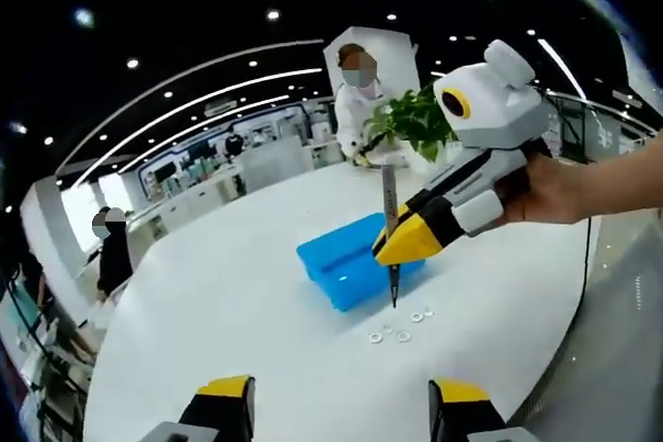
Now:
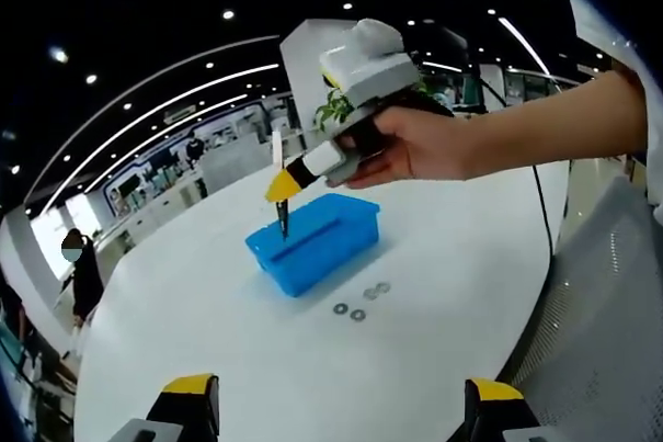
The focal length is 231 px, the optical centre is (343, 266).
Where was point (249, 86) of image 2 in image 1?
[291, 87]
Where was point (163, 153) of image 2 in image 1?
[202, 144]
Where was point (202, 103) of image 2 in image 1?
[243, 100]
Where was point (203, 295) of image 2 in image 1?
[245, 296]
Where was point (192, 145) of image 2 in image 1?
[231, 140]
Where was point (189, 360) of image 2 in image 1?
[227, 359]
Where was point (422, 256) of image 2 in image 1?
[464, 285]
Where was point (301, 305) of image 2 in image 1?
[347, 320]
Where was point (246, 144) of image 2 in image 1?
[286, 145]
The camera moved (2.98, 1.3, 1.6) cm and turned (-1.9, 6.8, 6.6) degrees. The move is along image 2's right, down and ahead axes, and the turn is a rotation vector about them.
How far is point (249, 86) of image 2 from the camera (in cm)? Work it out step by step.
Match in image 1: (291, 87)
Lens distortion: too large to triangulate
Depth ≈ 373.8 cm
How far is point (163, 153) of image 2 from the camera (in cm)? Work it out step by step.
Match in image 1: (202, 144)
Lens distortion: too large to triangulate
Depth ≈ 355.9 cm
